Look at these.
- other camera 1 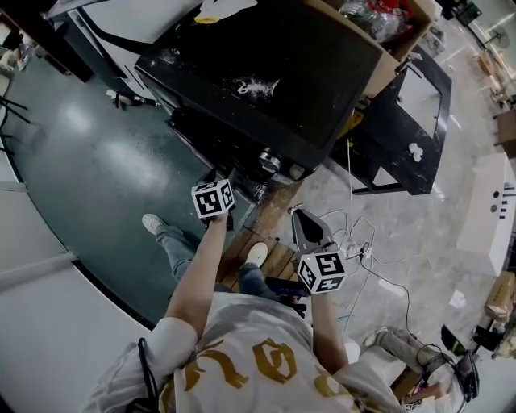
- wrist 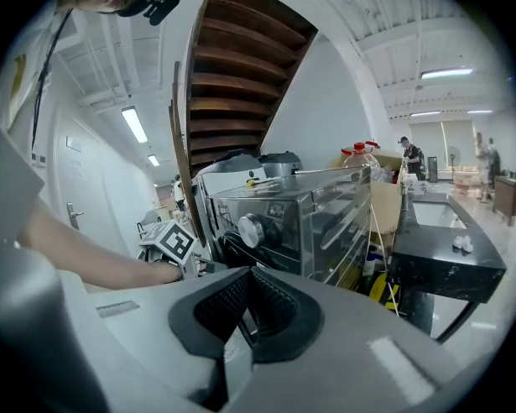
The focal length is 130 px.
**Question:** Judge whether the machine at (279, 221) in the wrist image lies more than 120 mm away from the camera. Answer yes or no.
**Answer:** Yes.

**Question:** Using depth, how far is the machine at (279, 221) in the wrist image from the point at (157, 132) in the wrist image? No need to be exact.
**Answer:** About 3527 mm apart.

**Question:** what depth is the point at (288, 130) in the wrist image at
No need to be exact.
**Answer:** Around 1506 mm.

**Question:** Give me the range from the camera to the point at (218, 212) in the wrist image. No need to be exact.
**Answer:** 417 mm, roughly.

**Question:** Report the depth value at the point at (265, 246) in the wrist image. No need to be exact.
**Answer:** 220 mm or so.

